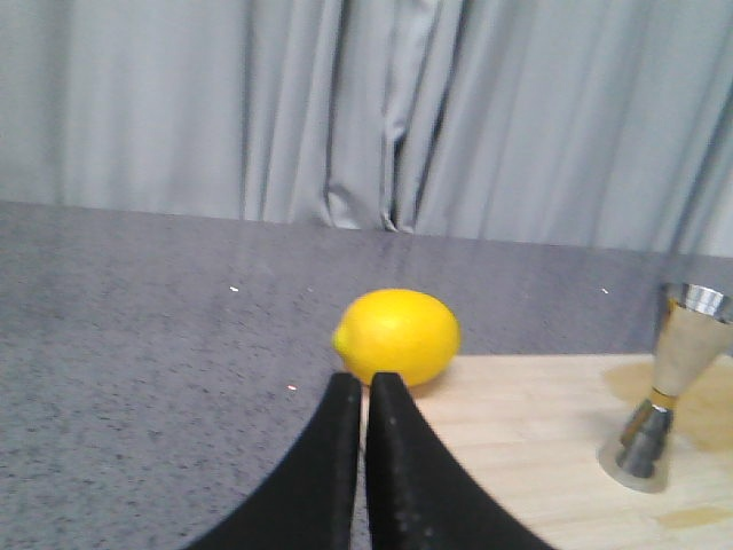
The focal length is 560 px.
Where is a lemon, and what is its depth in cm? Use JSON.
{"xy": [396, 336], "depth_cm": 34.3}
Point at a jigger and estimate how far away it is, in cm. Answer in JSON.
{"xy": [668, 390], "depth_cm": 31.3}
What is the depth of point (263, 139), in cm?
67.7
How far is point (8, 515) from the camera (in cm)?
26.0
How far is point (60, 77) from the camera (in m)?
0.599
